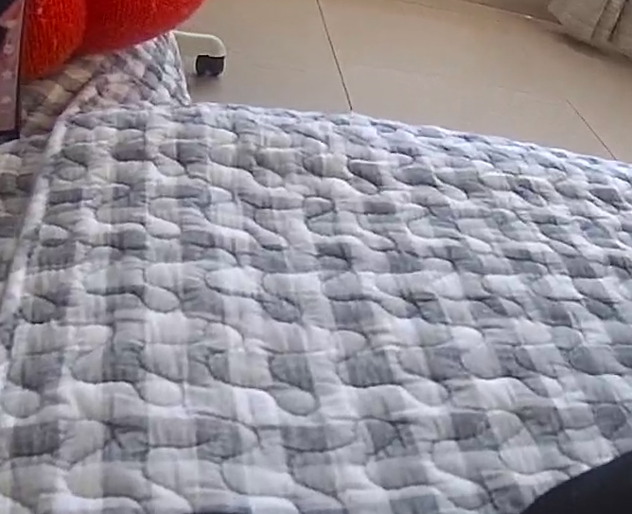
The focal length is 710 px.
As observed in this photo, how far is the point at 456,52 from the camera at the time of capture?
1.818m

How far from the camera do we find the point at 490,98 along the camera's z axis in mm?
1618

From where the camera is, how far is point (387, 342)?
0.280m

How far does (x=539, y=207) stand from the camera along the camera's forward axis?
0.386 m

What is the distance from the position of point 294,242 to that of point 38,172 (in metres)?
0.137

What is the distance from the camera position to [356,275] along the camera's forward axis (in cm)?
31.1

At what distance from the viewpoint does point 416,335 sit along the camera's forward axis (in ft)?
0.935

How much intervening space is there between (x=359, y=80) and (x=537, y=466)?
1.372 meters

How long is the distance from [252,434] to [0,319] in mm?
112

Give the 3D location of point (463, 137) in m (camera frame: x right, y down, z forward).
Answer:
(0.093, -0.080, 0.454)

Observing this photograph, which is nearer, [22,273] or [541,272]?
[22,273]

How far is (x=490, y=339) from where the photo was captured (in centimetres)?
29.0

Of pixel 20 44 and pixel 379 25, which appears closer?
pixel 20 44

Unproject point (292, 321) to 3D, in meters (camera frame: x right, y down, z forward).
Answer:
(-0.009, 0.026, 0.285)

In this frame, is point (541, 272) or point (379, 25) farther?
point (379, 25)

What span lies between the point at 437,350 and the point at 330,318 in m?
0.045

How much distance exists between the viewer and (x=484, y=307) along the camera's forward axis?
30.7 cm

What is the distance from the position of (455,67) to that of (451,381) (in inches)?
61.97

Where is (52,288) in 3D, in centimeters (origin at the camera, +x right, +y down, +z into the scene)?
(-10.6, 0.8, 27.2)

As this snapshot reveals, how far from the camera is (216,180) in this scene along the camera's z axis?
347mm

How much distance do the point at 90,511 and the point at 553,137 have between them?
1.495 meters

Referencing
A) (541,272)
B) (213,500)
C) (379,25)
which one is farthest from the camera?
(379,25)

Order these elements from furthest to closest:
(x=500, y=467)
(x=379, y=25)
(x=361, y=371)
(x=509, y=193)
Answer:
(x=379, y=25) → (x=509, y=193) → (x=361, y=371) → (x=500, y=467)
